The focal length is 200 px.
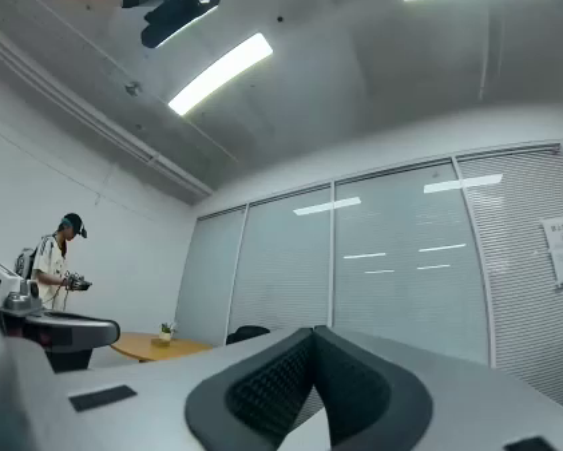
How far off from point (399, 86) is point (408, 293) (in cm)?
232.0

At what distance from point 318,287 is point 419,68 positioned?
101.71 inches

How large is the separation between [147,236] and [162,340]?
1.432 m

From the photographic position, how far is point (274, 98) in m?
2.417

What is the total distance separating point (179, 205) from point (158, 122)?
1.356 m

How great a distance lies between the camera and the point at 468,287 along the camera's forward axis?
0.935 meters

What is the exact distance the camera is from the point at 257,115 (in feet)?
8.804

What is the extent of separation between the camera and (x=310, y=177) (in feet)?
6.782

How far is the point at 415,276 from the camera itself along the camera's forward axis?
1.171 metres

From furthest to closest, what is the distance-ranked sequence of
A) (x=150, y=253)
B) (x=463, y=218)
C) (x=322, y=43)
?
(x=150, y=253) > (x=322, y=43) > (x=463, y=218)

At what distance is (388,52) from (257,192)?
2199 mm

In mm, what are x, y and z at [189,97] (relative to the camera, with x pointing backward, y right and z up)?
(-1685, -896, 1195)

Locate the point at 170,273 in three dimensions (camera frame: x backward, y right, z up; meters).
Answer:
(-2.628, -1.534, -0.647)

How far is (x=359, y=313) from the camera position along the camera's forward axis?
129.5 centimetres

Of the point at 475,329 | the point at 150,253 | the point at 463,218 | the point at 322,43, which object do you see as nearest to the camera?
the point at 475,329

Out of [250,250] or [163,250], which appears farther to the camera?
[163,250]

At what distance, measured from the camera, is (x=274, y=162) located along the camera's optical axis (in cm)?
251.5

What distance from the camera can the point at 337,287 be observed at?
4.815 ft

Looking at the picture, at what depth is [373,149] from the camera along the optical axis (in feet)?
5.815

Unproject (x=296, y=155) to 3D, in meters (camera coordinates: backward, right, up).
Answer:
(-2.343, 0.163, 0.831)

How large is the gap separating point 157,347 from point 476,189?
9.388 ft

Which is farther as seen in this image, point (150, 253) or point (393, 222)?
point (150, 253)
